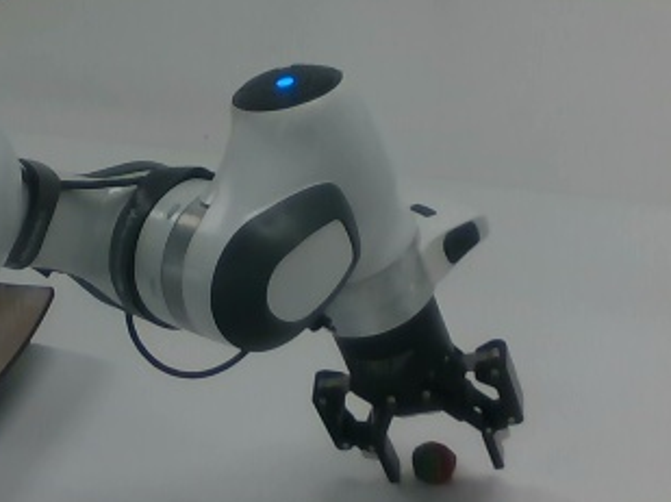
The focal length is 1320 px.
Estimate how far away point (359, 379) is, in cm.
90.8
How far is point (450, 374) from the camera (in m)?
0.914
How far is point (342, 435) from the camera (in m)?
0.968
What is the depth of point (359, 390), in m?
0.938
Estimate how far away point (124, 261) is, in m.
0.815
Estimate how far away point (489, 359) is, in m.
0.907
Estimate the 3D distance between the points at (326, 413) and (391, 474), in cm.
7.8
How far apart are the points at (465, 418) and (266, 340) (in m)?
0.226
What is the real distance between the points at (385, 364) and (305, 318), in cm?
13.1
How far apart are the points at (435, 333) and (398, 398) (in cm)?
6.5
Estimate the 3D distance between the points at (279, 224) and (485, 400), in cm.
27.9
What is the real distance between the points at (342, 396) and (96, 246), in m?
0.239
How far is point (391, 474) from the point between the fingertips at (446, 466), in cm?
4.1
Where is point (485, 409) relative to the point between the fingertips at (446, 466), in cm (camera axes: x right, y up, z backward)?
2.0, 4.8, 3.9
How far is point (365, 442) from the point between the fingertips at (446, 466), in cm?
6.8
